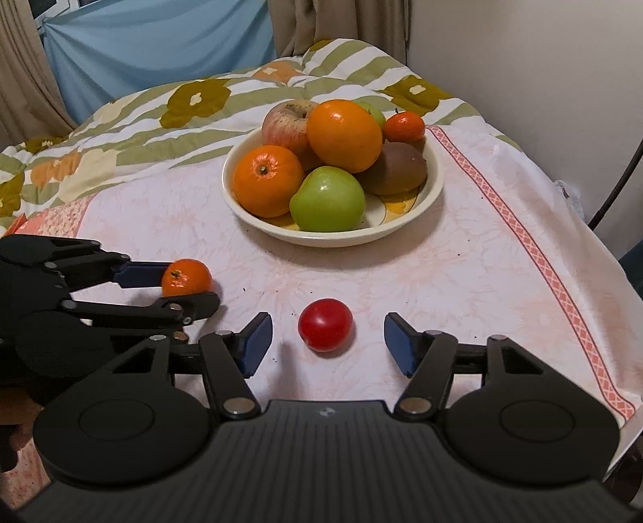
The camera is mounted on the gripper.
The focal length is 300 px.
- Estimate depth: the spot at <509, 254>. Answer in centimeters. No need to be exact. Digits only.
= 22
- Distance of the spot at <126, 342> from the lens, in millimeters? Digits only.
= 104
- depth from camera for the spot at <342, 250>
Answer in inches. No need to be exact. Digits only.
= 9
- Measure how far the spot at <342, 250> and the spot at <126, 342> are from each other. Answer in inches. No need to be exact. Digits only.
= 7
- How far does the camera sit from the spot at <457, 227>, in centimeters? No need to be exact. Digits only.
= 24
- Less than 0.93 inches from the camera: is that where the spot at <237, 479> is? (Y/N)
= N
